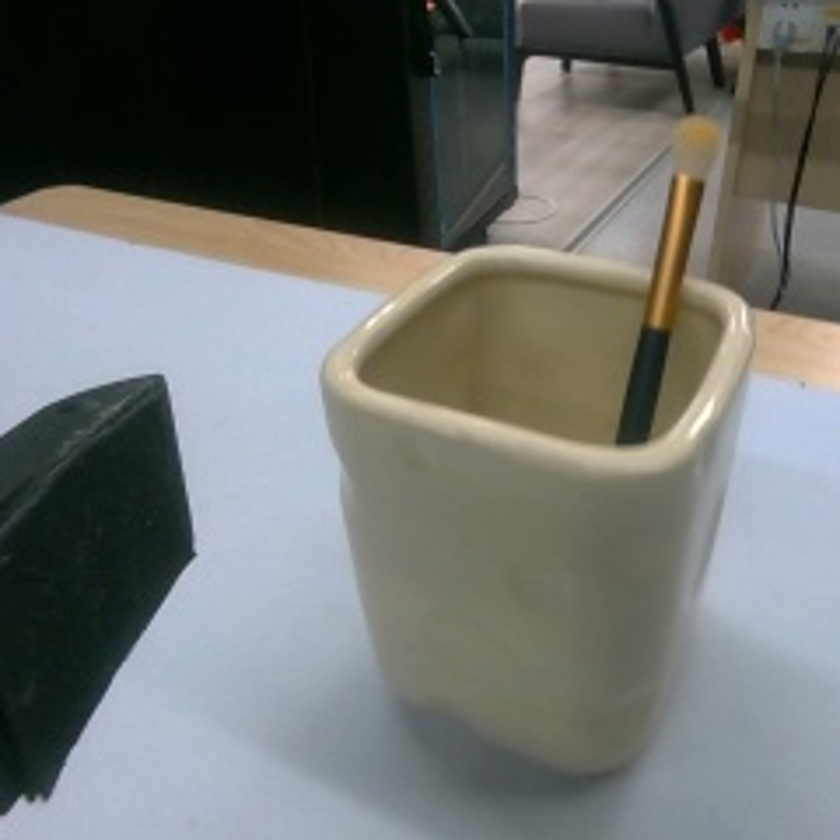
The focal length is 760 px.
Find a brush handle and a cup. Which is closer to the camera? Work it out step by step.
Brush handle: pixel (649, 369), depth ~ 18.4 cm
Cup: pixel (530, 530), depth ~ 14.7 cm
Comparison: 14.7 < 18.4
Answer: cup
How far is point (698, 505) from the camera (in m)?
0.154
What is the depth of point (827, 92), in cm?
131.0
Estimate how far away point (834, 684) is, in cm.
22.1
